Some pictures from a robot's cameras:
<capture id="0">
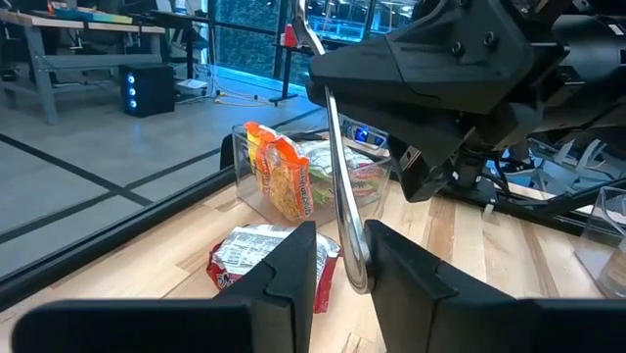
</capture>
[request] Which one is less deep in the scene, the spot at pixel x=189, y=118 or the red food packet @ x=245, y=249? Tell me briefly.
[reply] The red food packet @ x=245, y=249 is in front.
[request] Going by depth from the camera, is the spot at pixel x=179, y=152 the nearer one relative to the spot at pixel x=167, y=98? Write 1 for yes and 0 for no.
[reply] 1
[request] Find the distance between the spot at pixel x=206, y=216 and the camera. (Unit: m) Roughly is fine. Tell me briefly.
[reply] I'd say 0.4 m.
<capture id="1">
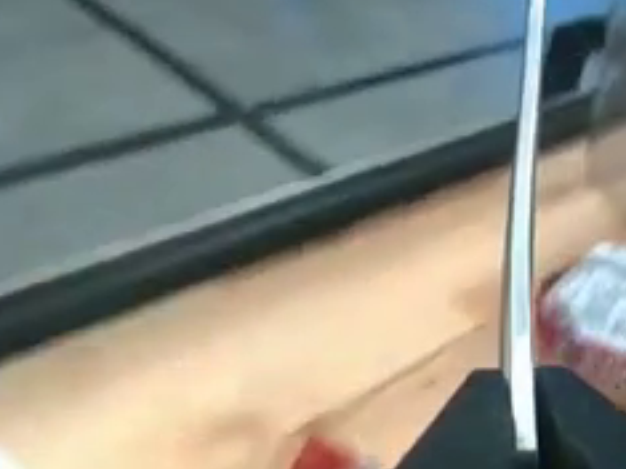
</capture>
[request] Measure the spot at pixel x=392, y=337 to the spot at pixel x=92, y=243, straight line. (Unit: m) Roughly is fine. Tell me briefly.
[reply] Looks like 1.6 m.
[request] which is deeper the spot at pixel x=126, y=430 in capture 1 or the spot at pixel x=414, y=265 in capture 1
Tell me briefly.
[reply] That would be the spot at pixel x=414, y=265 in capture 1.
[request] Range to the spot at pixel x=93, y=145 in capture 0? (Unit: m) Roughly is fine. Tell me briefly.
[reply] It's about 2.6 m away.
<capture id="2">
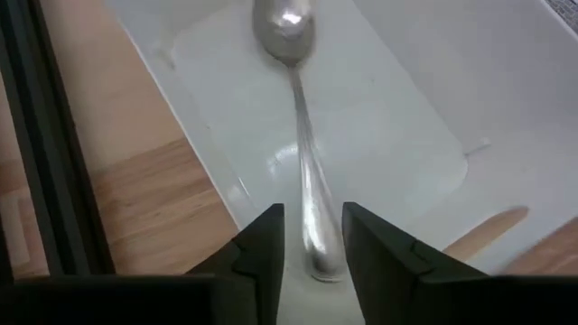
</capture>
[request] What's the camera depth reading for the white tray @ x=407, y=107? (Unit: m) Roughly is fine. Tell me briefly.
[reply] It's about 0.2 m away.
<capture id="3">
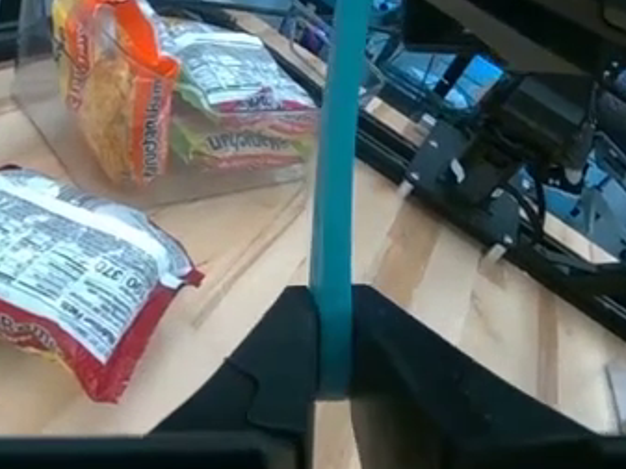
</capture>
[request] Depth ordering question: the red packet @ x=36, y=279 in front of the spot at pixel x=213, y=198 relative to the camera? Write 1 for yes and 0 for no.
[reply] 1
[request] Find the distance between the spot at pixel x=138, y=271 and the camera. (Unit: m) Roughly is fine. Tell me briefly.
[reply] Maybe 0.3 m.
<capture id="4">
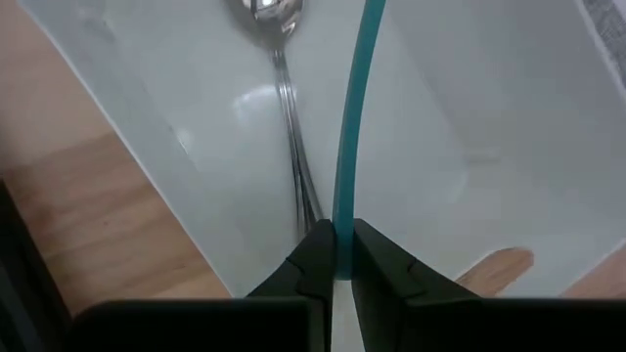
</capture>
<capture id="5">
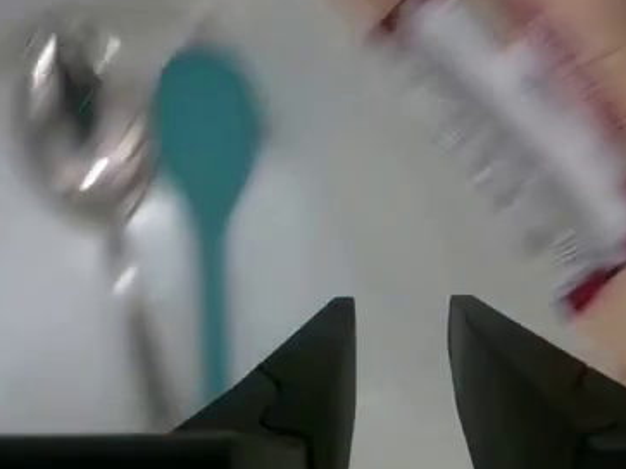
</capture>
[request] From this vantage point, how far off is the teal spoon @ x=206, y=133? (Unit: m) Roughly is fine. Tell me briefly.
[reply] It's about 0.2 m away.
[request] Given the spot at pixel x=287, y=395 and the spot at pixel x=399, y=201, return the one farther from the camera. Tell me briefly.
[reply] The spot at pixel x=399, y=201 sits farther back.
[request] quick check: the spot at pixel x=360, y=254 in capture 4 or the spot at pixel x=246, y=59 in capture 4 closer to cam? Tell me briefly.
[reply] The spot at pixel x=360, y=254 in capture 4 is in front.
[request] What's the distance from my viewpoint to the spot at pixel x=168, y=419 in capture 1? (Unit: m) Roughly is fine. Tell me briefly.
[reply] Around 0.3 m.
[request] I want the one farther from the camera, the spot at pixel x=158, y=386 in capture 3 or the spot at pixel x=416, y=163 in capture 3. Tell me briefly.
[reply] I think the spot at pixel x=416, y=163 in capture 3.
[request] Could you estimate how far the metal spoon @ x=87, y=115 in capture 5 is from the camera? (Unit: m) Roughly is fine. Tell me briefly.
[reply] It's roughly 0.2 m from the lens.
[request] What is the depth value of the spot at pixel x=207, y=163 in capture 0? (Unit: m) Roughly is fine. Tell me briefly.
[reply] I'd estimate 2.5 m.
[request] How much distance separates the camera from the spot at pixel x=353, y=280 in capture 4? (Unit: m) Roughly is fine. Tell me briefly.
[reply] The depth is 0.1 m.
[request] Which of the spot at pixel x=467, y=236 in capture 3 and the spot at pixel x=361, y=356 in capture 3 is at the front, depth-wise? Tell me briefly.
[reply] Should be the spot at pixel x=361, y=356 in capture 3.
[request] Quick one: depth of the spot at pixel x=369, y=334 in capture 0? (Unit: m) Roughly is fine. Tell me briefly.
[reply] I'd say 0.3 m.
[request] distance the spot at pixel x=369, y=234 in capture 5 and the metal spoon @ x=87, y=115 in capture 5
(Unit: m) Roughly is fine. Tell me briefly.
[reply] Around 0.1 m.
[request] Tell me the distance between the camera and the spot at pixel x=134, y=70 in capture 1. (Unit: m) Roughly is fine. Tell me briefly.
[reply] Estimated at 2.5 m.
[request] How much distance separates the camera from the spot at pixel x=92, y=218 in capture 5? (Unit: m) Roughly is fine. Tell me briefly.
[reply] I'd estimate 0.2 m.
